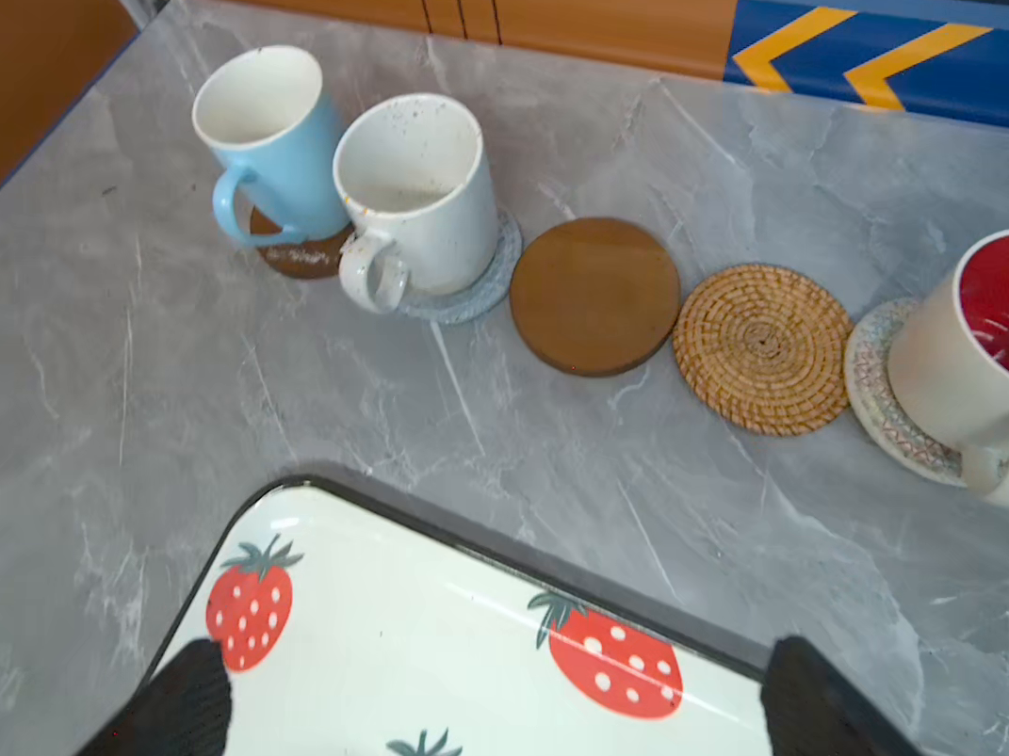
The woven coaster @ 762,332 is roughly 98mm across.
The depth of the woven coaster @ 762,332 is 388mm.
